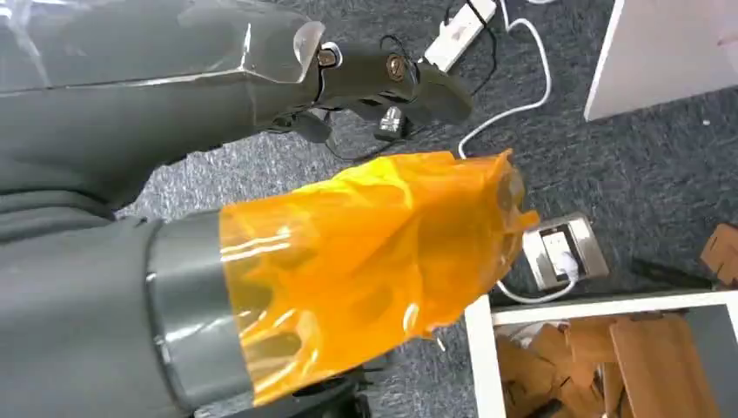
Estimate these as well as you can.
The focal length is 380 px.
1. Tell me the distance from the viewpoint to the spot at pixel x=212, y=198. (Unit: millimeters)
~693 mm
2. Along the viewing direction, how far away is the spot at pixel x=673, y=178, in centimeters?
~58 cm
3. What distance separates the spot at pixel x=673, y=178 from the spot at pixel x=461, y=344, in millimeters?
~417 mm
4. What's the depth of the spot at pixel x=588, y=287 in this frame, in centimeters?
~56 cm
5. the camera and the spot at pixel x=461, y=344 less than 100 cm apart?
Yep
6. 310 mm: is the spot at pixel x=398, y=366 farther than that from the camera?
Yep
